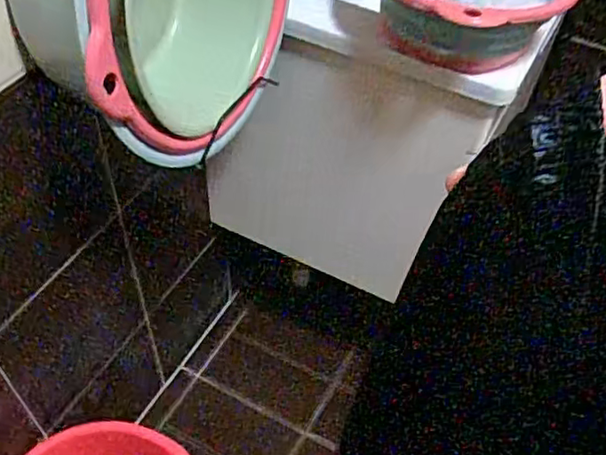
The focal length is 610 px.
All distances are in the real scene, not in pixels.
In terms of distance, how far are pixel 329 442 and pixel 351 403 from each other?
10.5 cm

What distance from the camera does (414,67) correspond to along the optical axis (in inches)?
33.99

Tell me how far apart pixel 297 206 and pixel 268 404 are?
20.11 inches

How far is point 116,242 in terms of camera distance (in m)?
1.077

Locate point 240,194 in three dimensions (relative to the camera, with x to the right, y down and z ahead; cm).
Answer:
(-12.2, -5.8, 119.6)

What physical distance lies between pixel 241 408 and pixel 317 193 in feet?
1.880

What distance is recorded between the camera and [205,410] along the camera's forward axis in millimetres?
1404

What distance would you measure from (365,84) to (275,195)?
0.314 metres

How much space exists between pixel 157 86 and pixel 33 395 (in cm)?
62.1

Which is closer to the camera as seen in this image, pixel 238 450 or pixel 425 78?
pixel 425 78

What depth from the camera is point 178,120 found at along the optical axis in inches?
49.95

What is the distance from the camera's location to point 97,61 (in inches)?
23.83

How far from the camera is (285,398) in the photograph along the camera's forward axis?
1.420m

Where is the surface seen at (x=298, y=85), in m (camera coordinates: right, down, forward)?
(-0.010, -0.216, 1.009)

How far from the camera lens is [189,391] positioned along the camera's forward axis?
1.418 metres

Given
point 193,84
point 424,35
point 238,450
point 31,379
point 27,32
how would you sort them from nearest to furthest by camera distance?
point 27,32
point 424,35
point 31,379
point 193,84
point 238,450

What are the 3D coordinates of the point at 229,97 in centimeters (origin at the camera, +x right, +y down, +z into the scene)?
(-14.9, -25.2, 127.6)

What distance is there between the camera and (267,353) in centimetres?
143.5

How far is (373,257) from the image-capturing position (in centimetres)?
126.5

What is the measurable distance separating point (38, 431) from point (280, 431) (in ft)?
1.879

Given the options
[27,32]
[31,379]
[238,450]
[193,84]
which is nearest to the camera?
[27,32]

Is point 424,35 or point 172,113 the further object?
point 172,113

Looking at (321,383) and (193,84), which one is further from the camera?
(321,383)
